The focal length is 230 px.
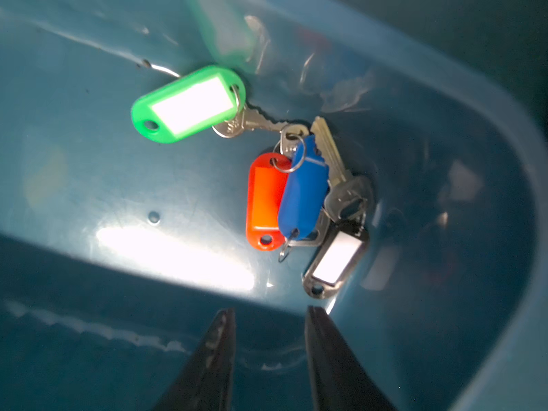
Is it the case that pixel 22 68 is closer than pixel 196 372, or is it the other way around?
pixel 196 372

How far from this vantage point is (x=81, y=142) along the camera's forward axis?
0.333 ft

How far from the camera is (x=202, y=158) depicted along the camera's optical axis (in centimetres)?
10.9

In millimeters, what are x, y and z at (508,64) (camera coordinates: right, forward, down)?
(113, 114, -64)

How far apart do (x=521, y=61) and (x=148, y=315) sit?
0.228 metres

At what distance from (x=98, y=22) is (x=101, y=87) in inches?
0.92

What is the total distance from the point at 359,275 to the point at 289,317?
0.154 feet

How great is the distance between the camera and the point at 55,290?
11.9 cm

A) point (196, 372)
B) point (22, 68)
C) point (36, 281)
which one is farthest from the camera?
point (36, 281)

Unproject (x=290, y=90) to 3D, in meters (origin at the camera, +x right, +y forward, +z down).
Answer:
(0.007, 0.103, -0.049)

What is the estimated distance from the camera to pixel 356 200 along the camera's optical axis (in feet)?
0.391

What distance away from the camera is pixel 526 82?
0.117 m

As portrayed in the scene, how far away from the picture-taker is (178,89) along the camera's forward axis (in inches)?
3.50

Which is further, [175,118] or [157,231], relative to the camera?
[157,231]

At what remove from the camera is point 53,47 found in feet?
0.295

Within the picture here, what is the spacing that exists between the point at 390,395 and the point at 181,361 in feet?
0.343

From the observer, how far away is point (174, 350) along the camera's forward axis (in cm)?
13.0

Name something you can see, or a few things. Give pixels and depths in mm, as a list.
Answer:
- blue tag [304,189]: 108 mm
- red tag [266,200]: 112 mm
- black tag [335,259]: 125 mm
- green tag [186,103]: 91 mm
